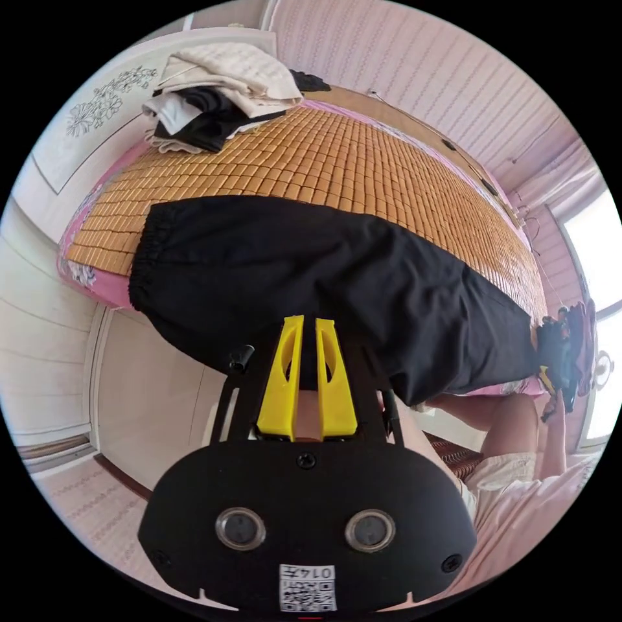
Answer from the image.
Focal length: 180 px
* **point column 448, row 245 depth estimate:** 33.9 cm.
* **direct distance point column 429, row 264–point column 349, row 411:** 26.6 cm.
* **point column 260, row 464 vs point column 429, row 264 nearer:** Point column 260, row 464.
* **point column 192, row 177 camera depth:** 24.3 cm.
* **real distance point column 260, row 464 to point column 344, row 179:** 43.5 cm.
